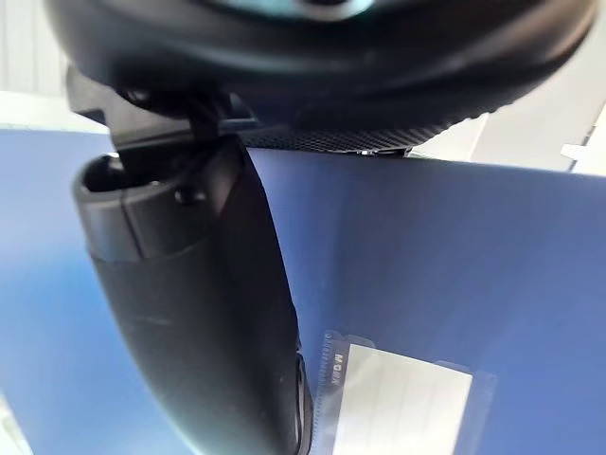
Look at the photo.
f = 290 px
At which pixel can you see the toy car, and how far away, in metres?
This image doesn't seem to have a toy car in it.

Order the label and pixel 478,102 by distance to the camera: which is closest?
Pixel 478,102

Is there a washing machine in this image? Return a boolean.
False

